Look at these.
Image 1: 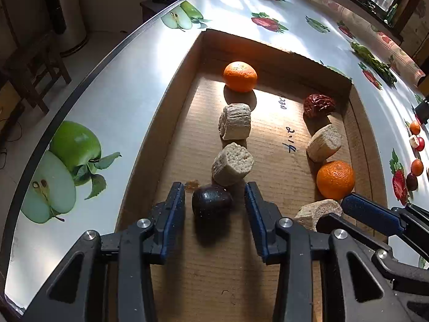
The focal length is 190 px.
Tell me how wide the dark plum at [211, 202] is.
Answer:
Around 2.5 centimeters across.
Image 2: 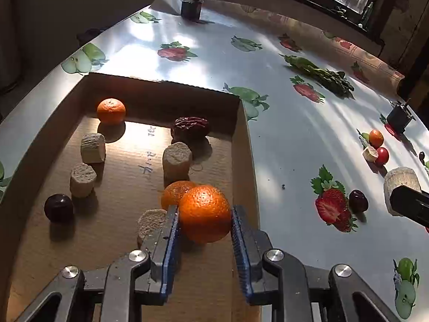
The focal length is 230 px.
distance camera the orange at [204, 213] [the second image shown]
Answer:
Close to 10.7 centimeters.
